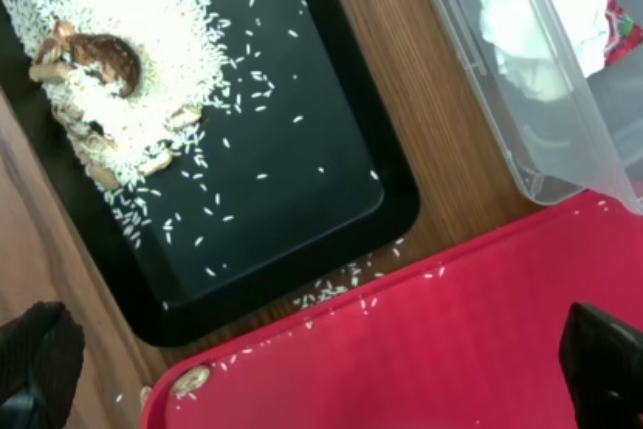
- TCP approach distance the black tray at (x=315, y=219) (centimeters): 21
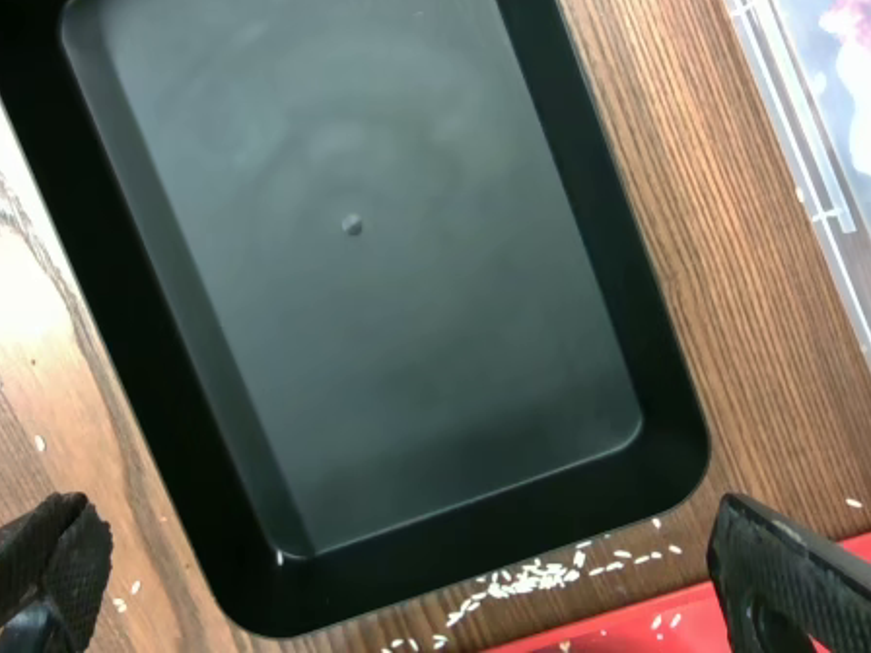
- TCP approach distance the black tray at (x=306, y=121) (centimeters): 19
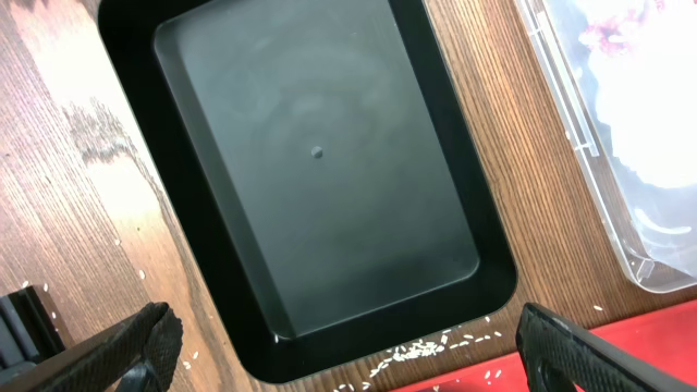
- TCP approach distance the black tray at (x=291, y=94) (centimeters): 19
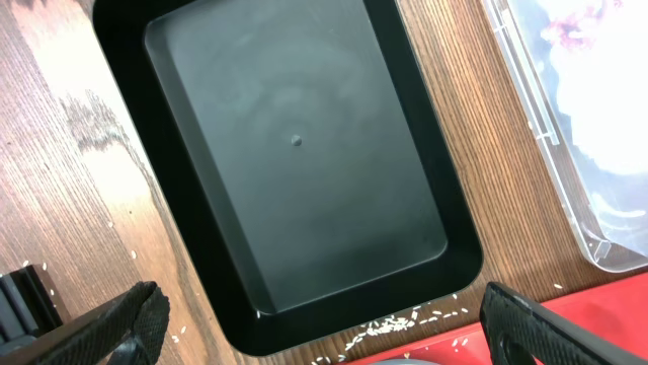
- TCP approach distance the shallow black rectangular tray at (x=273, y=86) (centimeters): 19
